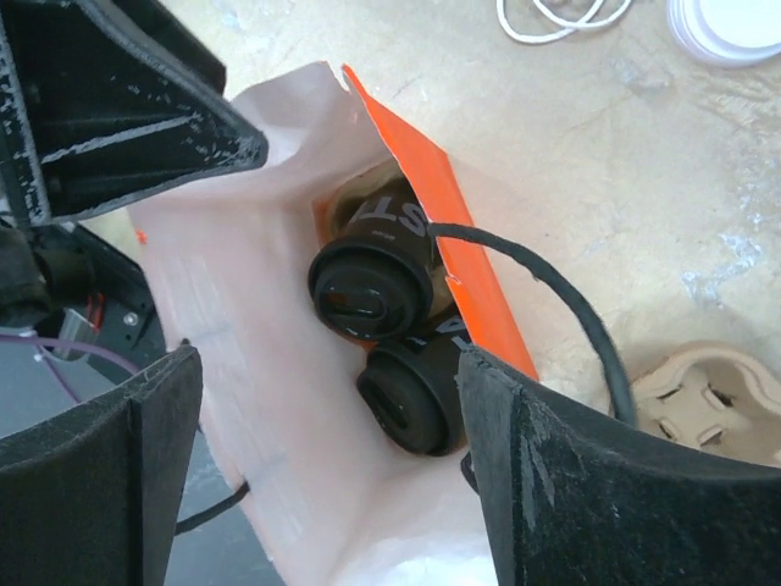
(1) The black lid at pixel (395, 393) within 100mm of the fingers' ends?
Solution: no
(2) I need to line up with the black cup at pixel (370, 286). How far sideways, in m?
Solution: 0.025m right
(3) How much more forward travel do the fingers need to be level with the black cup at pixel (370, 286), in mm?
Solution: approximately 146mm
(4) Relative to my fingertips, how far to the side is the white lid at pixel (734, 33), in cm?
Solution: 26.6cm right
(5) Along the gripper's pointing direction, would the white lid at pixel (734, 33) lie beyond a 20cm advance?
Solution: yes
